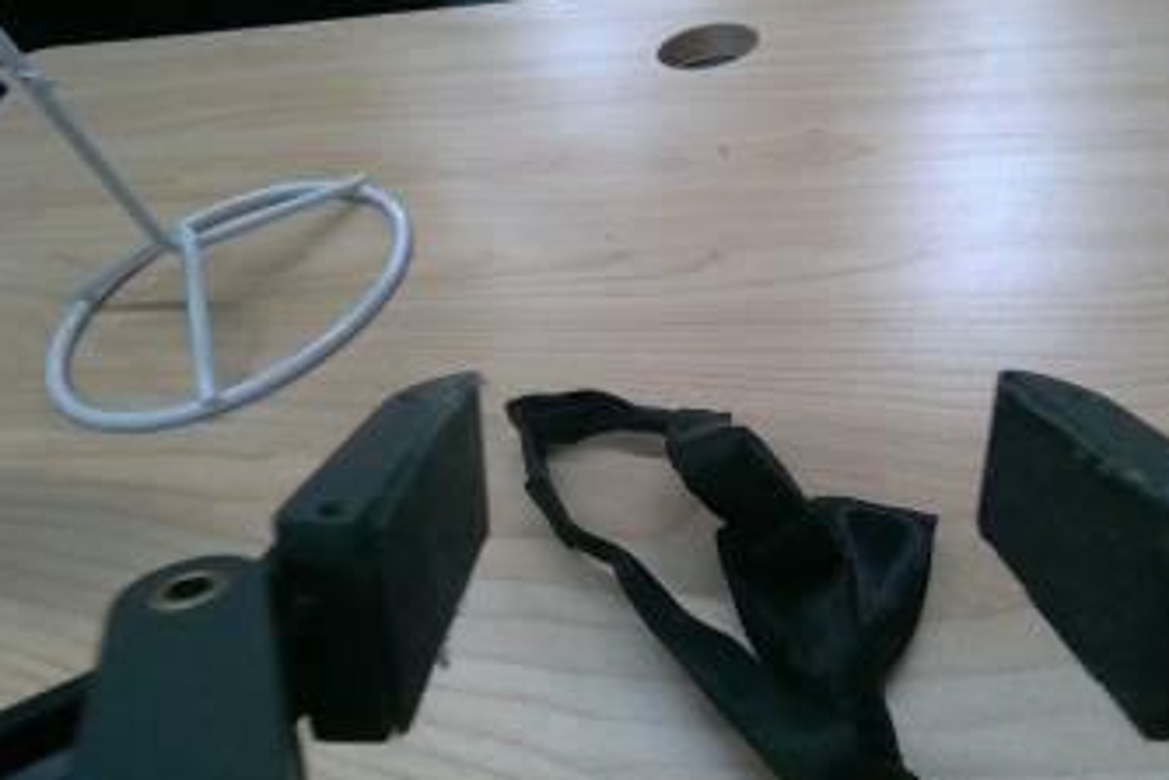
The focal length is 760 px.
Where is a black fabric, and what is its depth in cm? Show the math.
Pixel: (827, 557)
Opposite edges: (668, 652), (839, 496)
Apparent span = √((839 - 668)² + (652 - 496)²) = 231 px
Real span ≈ 5.0 cm
Distance from the camera = focal length × real span / apparent span = 760 × 5.0 / 231 = 16.5 cm
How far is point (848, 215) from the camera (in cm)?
25.5
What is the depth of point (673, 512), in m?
0.19
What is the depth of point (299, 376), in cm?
24.7
